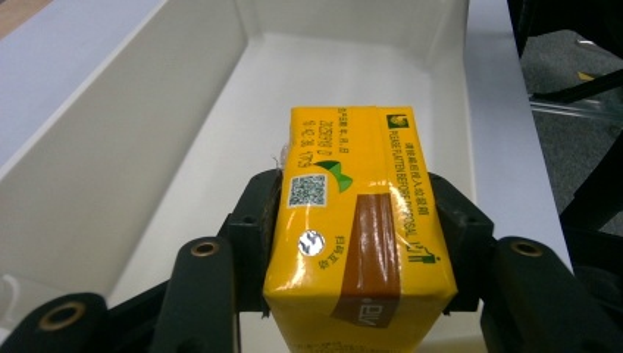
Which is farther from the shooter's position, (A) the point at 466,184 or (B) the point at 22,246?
(A) the point at 466,184

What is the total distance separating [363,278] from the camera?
71 mm

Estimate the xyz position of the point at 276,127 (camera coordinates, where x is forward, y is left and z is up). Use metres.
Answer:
(0.245, 0.027, 0.038)

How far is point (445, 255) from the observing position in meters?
0.074

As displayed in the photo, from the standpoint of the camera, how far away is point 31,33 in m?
0.321

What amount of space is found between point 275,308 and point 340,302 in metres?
0.015

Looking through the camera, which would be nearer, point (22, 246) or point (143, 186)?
point (22, 246)

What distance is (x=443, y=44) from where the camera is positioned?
0.827 feet

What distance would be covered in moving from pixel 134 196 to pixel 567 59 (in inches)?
67.63

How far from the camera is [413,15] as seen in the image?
26.4 centimetres

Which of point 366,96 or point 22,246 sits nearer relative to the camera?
point 22,246

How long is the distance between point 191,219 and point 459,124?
18.5cm

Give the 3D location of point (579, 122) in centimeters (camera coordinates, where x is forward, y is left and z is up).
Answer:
(111.5, -94.4, 19.0)

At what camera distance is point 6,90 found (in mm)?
272

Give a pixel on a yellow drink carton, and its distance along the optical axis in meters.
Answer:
[346, 293], 0.069 meters

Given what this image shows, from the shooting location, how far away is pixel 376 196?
0.084 m

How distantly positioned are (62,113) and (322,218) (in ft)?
0.451

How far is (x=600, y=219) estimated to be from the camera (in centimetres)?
40.2
